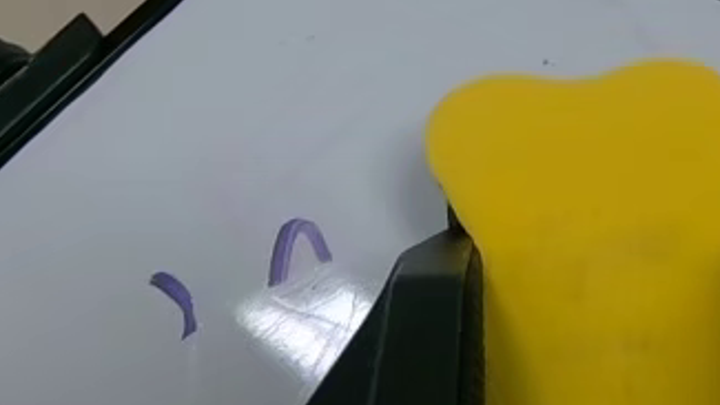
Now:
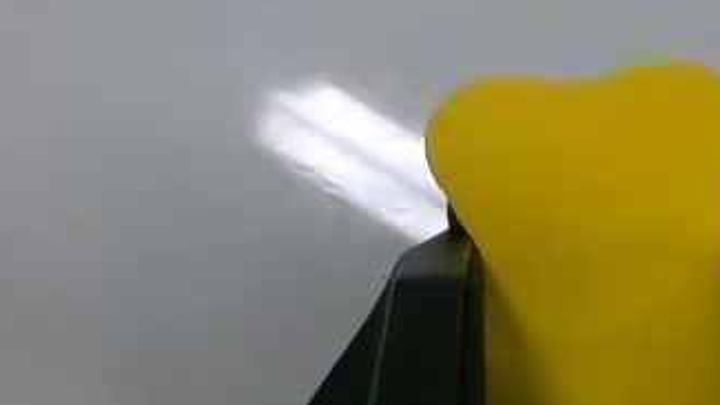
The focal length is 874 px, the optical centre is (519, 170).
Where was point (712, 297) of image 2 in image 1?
moved
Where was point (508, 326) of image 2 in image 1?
moved
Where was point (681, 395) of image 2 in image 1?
moved
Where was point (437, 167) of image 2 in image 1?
moved
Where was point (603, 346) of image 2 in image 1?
moved
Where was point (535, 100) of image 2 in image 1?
moved
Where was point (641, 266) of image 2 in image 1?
moved
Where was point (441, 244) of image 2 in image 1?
on the gripper
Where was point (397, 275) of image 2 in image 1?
on the gripper
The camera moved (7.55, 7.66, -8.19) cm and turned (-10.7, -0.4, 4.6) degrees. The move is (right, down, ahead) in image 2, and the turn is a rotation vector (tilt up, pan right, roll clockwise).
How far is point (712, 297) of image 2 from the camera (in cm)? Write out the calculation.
Same point in image 1: it moved, so can't triangulate
Depth by eye ~ 8.9 cm
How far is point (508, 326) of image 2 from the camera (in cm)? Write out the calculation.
Same point in image 1: it moved, so can't triangulate
Depth by eye ~ 9.0 cm
